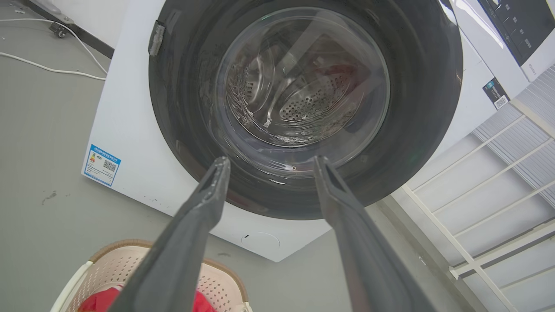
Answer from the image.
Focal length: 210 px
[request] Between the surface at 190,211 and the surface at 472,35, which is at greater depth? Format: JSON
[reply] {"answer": "surface at 472,35"}
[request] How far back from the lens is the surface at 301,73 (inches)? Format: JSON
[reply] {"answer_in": 15.9}
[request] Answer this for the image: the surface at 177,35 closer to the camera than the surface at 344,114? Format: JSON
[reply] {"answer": true}
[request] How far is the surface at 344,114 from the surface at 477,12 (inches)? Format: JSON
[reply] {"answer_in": 10.5}
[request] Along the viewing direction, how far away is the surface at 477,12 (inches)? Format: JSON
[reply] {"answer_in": 12.6}
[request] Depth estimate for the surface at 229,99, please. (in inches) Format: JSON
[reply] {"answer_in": 16.4}
